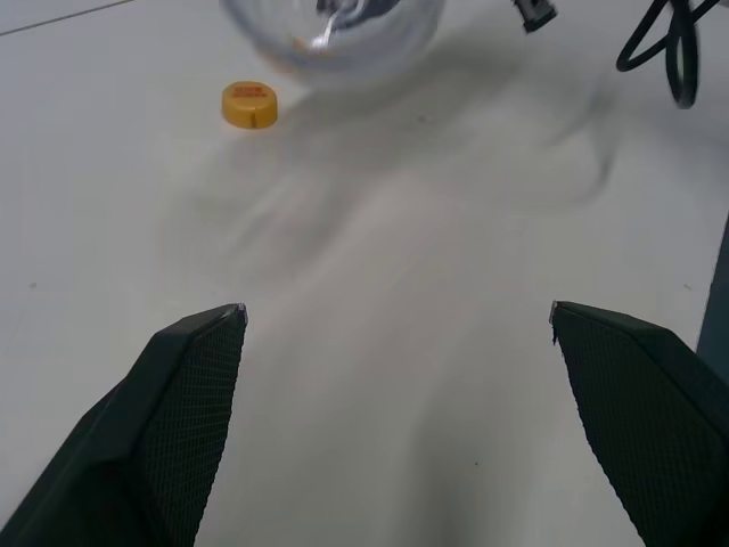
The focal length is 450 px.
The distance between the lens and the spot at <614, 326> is 3.2 inches.
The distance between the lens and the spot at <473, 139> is 10.3 inches.
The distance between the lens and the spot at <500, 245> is 8.3 inches.
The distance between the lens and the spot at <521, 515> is 5.4 inches.
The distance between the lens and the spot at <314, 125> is 9.8 inches.
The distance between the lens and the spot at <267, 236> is 7.7 inches.
